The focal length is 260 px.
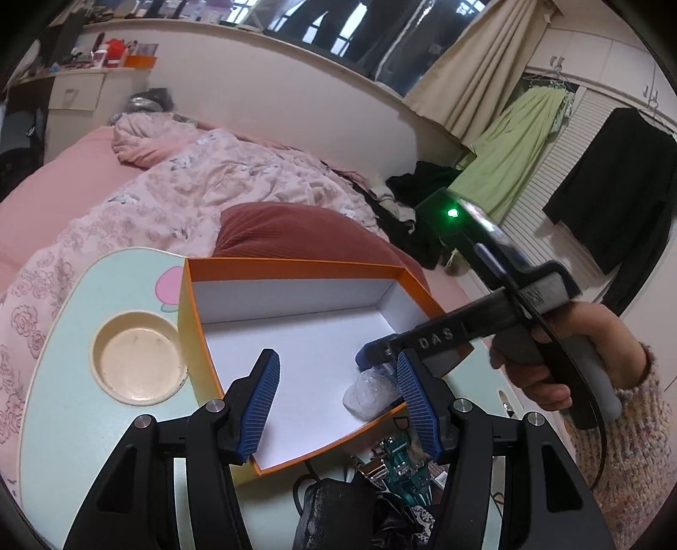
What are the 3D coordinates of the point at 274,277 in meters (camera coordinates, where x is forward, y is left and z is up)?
(0.196, 0.049, 0.008)

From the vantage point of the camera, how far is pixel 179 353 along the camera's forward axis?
6.37 inches

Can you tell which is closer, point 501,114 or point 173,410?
point 173,410

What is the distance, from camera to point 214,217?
50.8cm

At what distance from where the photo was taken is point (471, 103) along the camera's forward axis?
1015mm

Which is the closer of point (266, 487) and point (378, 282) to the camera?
point (266, 487)

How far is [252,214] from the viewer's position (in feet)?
1.110

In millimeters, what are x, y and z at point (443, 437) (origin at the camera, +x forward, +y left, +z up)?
(64, -31, -44)

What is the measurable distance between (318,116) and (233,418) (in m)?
1.434

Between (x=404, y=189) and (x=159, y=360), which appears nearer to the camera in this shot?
(x=159, y=360)

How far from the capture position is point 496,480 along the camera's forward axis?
0.620 ft

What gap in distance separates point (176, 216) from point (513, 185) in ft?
4.196

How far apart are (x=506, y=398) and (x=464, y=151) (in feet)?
5.074

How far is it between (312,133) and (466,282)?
110.9 centimetres

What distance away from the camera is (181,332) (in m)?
0.159

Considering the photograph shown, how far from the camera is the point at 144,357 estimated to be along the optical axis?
0.145m

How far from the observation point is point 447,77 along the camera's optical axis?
961mm
